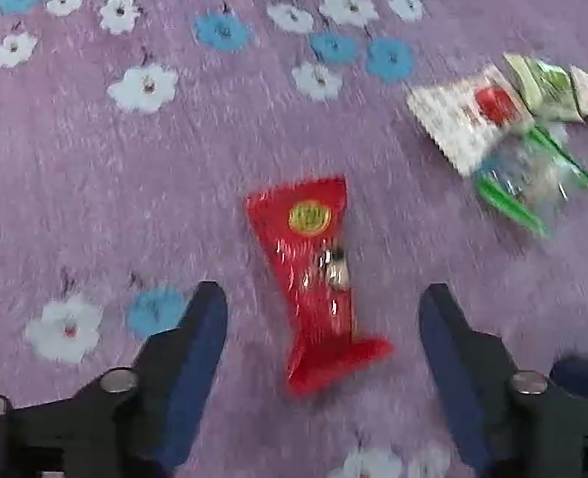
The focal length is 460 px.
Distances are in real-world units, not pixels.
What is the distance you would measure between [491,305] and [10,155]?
0.19m

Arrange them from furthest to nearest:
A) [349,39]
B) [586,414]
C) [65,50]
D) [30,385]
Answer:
[349,39]
[65,50]
[30,385]
[586,414]

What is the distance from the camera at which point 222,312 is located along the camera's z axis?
0.411 ft

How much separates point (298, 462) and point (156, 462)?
8.2 centimetres

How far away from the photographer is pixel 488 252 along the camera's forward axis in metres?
0.17

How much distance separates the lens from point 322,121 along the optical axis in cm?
17.6

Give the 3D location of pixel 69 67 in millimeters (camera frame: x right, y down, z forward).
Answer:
(-93, -66, 160)

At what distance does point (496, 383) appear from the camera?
8.1 centimetres

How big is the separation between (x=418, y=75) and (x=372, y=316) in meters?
0.11

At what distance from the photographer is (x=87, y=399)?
78mm

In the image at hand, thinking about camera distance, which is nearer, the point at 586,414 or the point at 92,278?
the point at 586,414

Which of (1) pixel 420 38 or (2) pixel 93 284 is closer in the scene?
(2) pixel 93 284

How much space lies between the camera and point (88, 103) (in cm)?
15.8

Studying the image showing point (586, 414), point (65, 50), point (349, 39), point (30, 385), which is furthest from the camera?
point (349, 39)

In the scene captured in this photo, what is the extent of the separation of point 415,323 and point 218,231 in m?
0.08

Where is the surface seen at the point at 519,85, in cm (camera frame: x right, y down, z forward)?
(10.5, -6.9, 18.5)

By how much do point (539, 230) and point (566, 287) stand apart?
0.03 m

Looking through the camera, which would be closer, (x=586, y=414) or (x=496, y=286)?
(x=586, y=414)

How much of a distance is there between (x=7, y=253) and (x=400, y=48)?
0.19 m

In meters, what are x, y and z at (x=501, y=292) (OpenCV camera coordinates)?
(0.083, 0.024, 0.170)

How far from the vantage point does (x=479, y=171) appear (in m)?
0.18

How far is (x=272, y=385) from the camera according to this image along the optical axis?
145 mm

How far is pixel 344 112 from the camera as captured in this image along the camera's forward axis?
0.18 meters
